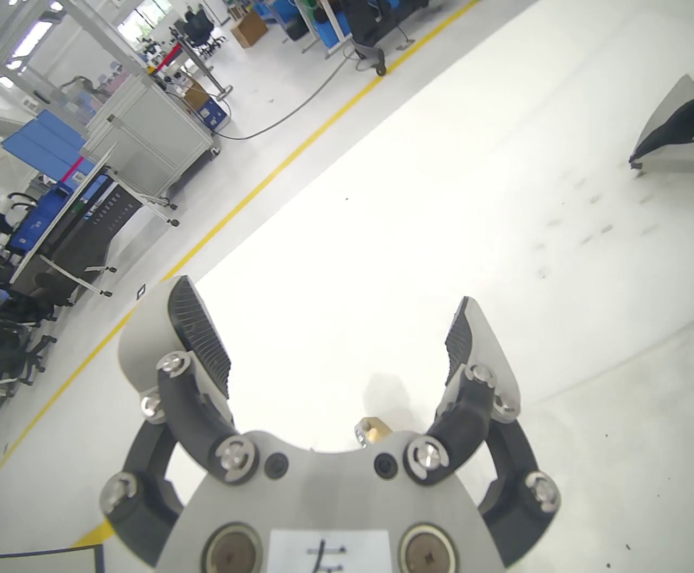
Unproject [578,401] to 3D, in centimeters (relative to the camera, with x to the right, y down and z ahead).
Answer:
(17.9, 8.6, 18.1)

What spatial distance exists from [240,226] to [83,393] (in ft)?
6.428

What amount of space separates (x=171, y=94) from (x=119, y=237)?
183.5cm

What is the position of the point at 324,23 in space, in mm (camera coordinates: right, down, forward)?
(-133, -2378, 2207)

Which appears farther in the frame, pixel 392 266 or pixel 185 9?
pixel 185 9

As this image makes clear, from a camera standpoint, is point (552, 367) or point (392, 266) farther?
point (392, 266)

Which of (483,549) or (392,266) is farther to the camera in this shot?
(392,266)

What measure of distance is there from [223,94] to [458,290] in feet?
14.530

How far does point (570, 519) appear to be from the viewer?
0.158 meters

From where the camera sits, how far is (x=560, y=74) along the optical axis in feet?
0.957

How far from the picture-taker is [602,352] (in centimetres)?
18.4

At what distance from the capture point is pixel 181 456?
12.90 inches

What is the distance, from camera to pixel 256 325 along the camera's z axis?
0.356 m

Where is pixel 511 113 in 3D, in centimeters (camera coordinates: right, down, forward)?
(21.2, -21.3, 30.3)

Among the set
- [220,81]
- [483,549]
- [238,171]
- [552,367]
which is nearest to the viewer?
[483,549]

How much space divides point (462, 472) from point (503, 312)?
0.136 m

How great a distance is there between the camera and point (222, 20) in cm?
471.1

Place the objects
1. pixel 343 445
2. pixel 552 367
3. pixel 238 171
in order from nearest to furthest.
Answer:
1. pixel 552 367
2. pixel 343 445
3. pixel 238 171

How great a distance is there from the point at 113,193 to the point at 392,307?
2.892m

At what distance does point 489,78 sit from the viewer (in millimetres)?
344

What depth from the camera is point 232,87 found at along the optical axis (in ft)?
11.282

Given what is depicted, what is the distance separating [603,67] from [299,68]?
3.143m

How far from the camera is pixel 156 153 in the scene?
2441 millimetres
